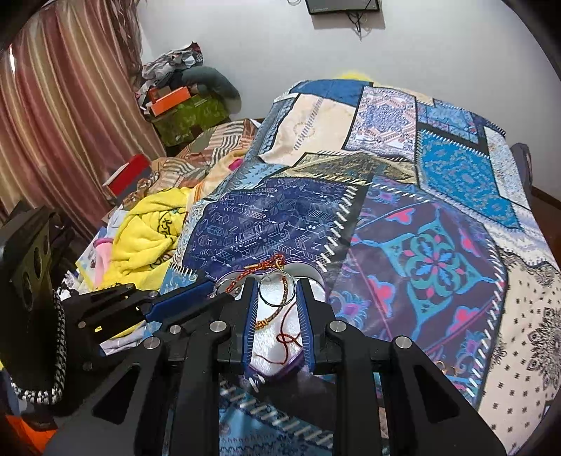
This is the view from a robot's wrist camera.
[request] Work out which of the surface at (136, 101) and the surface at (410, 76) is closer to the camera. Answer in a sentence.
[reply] Of the surface at (136, 101) and the surface at (410, 76), the one in front from the camera's view is the surface at (410, 76).
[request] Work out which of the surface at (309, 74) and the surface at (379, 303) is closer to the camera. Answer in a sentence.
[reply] Of the surface at (309, 74) and the surface at (379, 303), the one in front from the camera's view is the surface at (379, 303).
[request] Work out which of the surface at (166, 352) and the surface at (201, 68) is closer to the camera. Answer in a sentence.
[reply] Of the surface at (166, 352) and the surface at (201, 68), the one in front from the camera's view is the surface at (166, 352).
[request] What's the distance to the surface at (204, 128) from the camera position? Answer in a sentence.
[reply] From the viewpoint of this photo, the surface at (204, 128) is 138.4 centimeters away.
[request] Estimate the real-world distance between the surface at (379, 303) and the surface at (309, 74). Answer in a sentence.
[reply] The distance separating the surface at (379, 303) and the surface at (309, 74) is roughly 142.0 centimeters.
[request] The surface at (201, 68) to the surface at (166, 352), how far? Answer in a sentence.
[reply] The distance of the surface at (201, 68) from the surface at (166, 352) is about 166.0 centimeters.
